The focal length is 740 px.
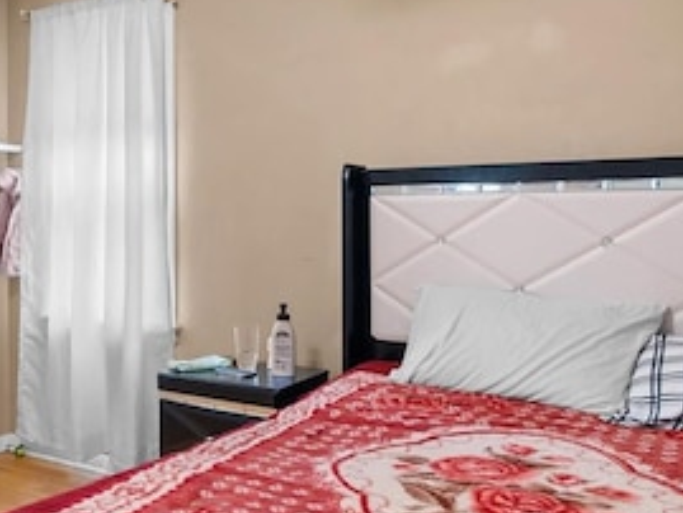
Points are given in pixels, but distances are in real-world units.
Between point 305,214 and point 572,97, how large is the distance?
109 centimetres

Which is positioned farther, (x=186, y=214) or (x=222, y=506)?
(x=186, y=214)

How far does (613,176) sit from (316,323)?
1.24m

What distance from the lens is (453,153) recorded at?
9.28 feet

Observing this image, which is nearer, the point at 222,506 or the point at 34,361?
the point at 222,506

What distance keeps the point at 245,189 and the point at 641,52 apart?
1.57 metres

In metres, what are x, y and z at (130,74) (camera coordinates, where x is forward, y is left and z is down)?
(3.37, 1.01, -0.87)

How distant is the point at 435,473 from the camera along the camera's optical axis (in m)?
1.63

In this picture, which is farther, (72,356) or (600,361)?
(72,356)

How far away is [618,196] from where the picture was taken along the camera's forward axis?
8.29 ft

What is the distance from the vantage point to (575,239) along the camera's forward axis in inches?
101

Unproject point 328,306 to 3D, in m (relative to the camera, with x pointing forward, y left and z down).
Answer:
(3.06, 0.07, 0.20)

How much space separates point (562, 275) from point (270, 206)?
1.20 metres

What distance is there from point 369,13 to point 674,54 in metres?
1.07

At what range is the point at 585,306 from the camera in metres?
2.47

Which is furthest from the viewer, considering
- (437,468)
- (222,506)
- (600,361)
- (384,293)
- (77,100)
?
(77,100)

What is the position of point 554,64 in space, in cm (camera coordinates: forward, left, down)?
(268, -71, -67)

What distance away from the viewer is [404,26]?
9.45ft

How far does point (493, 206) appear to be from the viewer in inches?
106

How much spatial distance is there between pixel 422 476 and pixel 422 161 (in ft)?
4.98

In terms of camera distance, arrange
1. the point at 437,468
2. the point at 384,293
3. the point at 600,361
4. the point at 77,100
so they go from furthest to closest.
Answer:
the point at 77,100 > the point at 384,293 > the point at 600,361 > the point at 437,468

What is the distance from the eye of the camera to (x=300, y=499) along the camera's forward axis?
145 centimetres

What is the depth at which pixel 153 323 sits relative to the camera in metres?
3.35
